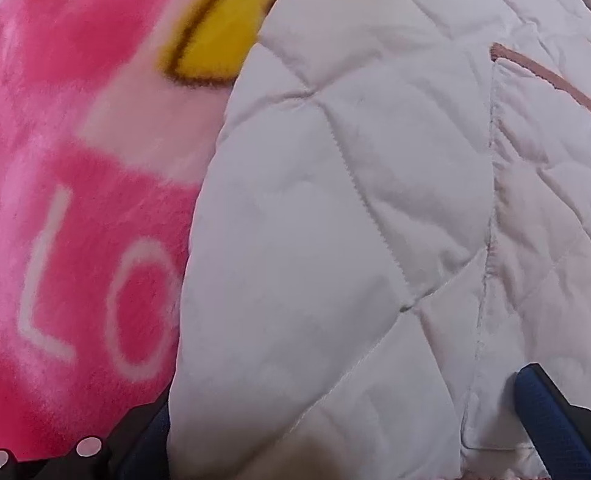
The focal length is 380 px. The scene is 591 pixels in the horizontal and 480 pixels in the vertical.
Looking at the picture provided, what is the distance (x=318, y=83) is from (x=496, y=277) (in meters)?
0.078

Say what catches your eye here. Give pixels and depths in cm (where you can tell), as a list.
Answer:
- bright pink fleece blanket (7, 183)
- pale pink quilted jacket (421, 170): 10.2 cm

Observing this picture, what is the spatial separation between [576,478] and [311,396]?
0.213 ft

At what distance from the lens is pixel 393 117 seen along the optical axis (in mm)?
106

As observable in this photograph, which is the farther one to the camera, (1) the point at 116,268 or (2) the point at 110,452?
(1) the point at 116,268

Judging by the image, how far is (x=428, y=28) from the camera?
12.4cm

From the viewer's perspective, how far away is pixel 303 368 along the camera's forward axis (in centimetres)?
8.0

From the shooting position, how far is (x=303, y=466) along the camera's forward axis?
73 millimetres

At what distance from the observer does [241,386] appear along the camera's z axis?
0.251 feet

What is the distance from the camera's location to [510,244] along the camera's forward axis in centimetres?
10.2

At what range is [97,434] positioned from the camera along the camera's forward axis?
0.093m

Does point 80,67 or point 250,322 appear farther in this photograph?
point 80,67

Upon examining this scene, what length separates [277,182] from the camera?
0.094 m

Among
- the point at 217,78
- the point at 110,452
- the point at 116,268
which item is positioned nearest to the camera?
the point at 110,452

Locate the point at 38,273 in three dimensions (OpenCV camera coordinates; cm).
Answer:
(-8.6, 0.9, 10.2)

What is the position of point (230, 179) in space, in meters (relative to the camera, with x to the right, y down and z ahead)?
(-0.016, -0.015, 0.093)

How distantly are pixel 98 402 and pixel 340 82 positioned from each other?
121 mm

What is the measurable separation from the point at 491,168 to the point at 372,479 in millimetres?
99
